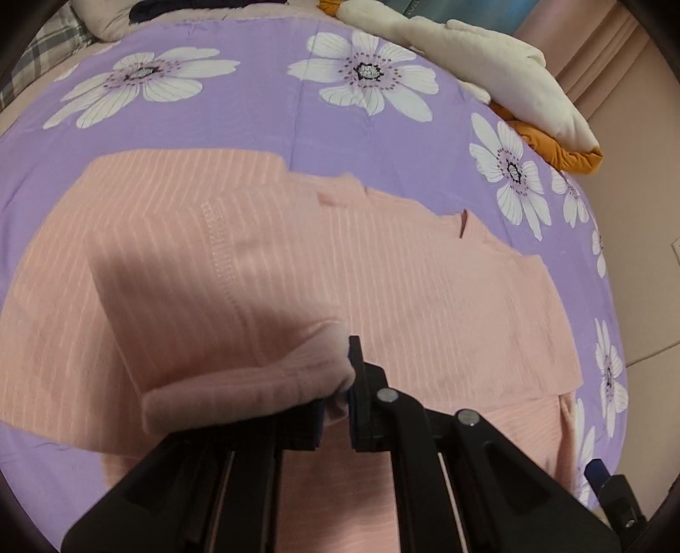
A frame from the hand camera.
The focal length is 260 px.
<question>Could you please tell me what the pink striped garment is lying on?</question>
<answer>The purple floral bedspread</answer>
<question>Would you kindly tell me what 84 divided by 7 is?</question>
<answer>It is 12</answer>
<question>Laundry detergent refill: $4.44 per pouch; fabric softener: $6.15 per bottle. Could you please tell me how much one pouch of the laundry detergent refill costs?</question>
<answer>The laundry detergent refill costs $4.44 per pouch.</answer>
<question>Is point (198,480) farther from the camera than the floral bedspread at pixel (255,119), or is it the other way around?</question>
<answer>the floral bedspread at pixel (255,119)</answer>
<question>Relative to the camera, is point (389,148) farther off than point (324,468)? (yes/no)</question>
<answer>yes</answer>
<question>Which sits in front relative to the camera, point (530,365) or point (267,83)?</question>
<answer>point (530,365)</answer>
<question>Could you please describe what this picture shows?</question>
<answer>A black gripper is holding part of a pink striped garment that is spread out on a purple bedspread with white flowers.</answer>
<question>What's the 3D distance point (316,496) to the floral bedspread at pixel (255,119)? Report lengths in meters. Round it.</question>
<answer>0.27 m</answer>
